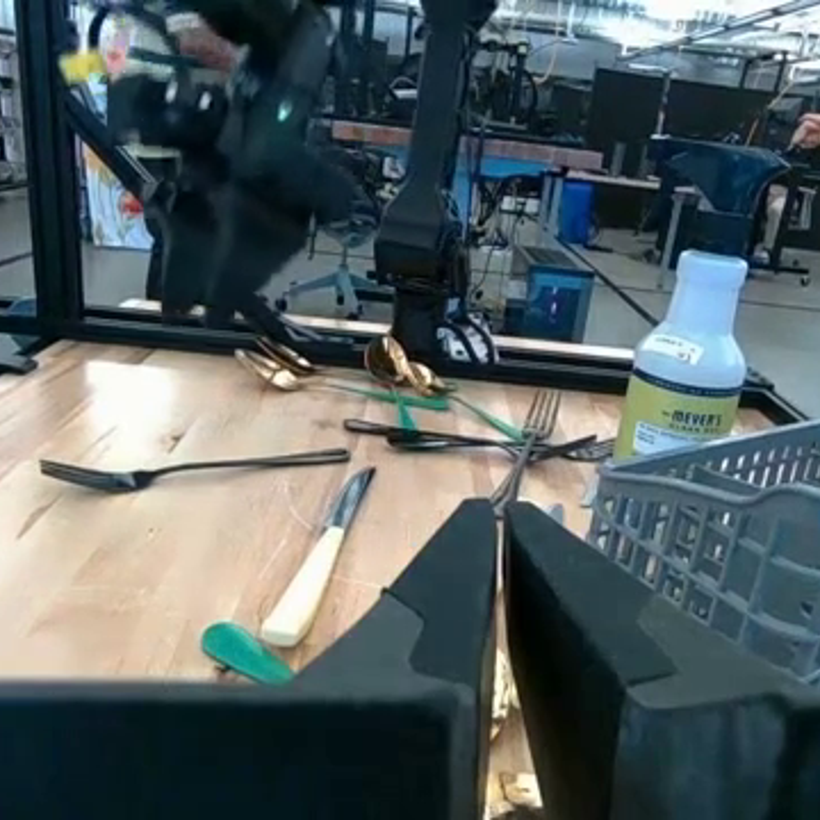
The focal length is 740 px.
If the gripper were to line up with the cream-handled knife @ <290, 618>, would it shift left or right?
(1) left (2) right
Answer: (1) left
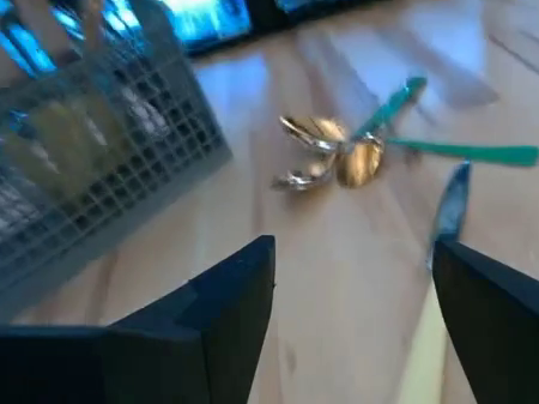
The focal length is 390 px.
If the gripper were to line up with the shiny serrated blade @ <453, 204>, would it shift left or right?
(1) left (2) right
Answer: (2) right
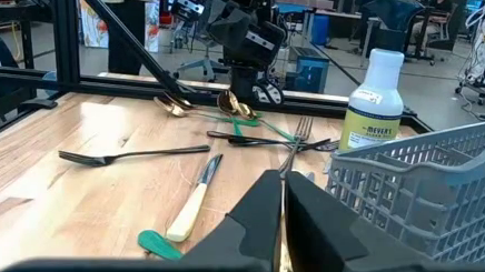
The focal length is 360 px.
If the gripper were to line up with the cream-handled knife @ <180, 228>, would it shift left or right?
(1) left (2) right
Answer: (1) left
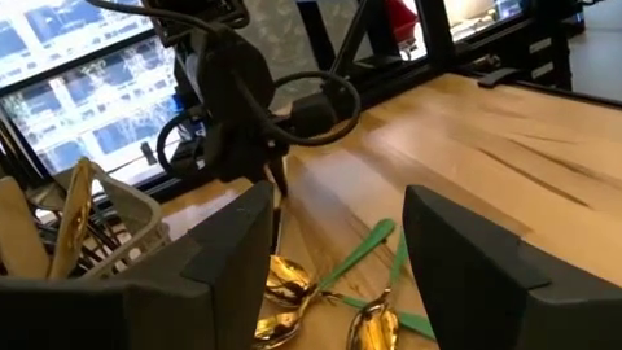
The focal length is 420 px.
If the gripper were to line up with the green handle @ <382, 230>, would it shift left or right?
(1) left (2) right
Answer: (2) right
